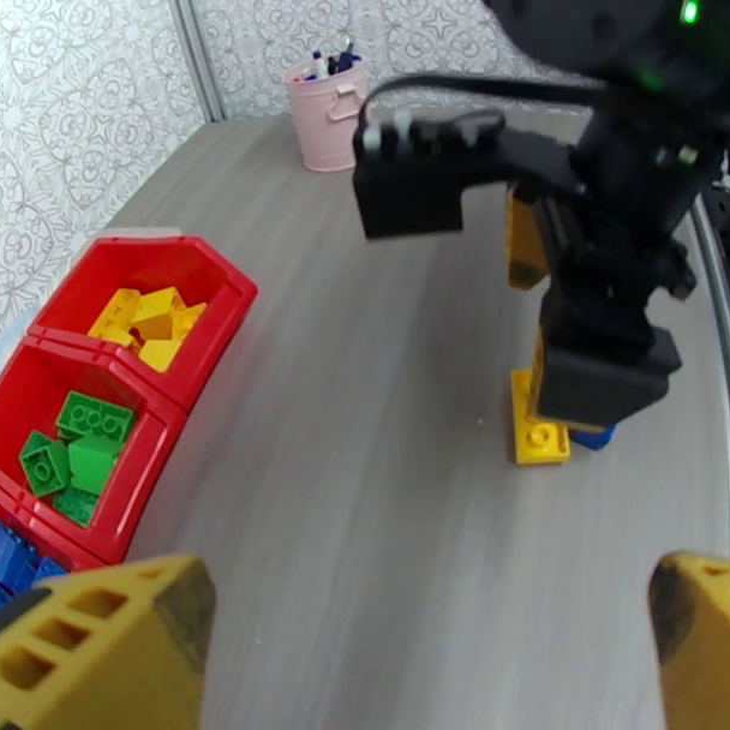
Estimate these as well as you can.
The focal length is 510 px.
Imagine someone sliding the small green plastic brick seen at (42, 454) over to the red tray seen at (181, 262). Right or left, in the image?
Right
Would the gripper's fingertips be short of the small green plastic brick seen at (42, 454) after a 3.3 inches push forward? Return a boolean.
True
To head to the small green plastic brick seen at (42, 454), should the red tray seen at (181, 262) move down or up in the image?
Down
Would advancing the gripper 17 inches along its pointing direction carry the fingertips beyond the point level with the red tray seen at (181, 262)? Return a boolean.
True
